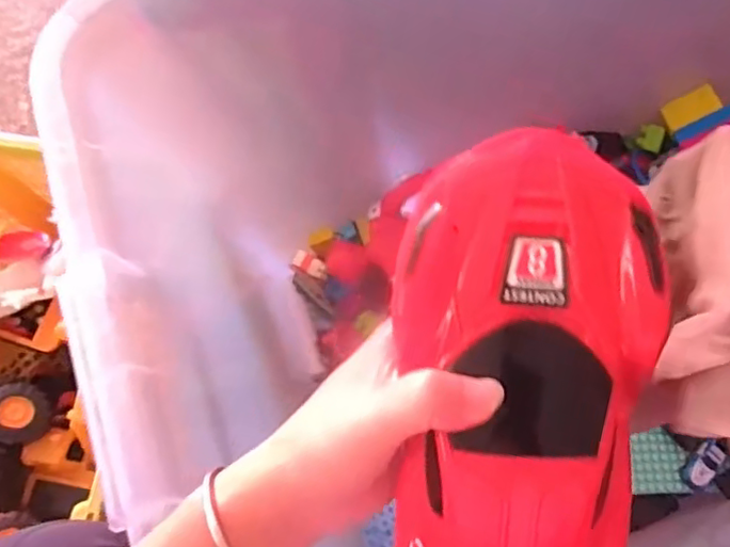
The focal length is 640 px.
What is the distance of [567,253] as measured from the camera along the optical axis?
0.217m

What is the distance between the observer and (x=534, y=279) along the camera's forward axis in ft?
0.711

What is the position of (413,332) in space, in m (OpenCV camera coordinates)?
(0.018, 0.022, 0.228)

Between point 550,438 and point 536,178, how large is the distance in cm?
10.5

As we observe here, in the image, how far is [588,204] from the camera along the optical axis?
0.214 meters

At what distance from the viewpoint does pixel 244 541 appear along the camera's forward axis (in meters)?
0.245

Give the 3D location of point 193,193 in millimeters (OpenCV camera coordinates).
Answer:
(-151, -70, 625)

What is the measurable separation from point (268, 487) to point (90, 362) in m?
0.189

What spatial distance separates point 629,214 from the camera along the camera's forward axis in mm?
213

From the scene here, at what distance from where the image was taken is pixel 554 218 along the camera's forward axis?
0.216 metres

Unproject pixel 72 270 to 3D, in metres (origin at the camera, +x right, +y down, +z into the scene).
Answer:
(-0.167, 0.000, 0.403)

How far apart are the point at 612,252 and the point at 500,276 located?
0.131ft

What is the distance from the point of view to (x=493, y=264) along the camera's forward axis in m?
0.218

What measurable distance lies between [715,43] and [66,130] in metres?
0.647

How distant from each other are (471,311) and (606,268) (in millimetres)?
50

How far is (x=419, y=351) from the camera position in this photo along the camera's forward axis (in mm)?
229

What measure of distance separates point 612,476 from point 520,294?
80mm

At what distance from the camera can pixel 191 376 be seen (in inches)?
17.66
